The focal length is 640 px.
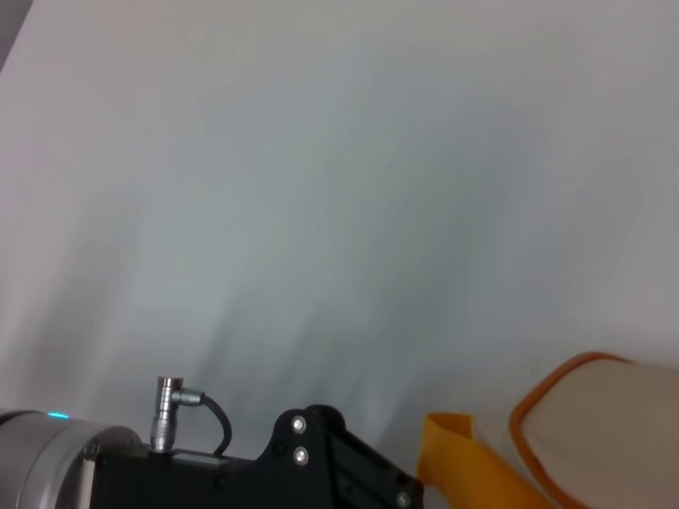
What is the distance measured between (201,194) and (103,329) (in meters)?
0.110

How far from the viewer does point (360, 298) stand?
1.085 ft

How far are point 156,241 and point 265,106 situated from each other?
0.110m

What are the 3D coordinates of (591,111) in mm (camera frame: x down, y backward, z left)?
(-67, -302, -114)

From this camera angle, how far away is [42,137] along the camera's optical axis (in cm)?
48.6

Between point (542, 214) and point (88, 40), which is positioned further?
point (88, 40)

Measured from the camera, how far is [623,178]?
0.979 ft

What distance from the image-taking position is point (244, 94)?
394mm

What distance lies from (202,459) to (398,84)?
0.695 feet

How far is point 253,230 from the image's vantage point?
0.371 meters

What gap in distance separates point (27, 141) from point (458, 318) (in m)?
0.366

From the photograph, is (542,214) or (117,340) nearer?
(542,214)

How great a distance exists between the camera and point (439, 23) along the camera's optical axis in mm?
336

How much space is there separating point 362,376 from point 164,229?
165mm

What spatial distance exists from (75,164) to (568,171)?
0.336 m

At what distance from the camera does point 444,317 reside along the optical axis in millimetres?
323

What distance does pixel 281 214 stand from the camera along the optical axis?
364mm

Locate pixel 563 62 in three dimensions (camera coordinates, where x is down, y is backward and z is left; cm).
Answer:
(-9.1, -30.5, -10.2)

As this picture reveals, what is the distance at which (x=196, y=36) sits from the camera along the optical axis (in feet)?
1.392

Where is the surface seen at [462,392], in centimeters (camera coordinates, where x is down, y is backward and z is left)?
(6.9, -32.2, -5.8)
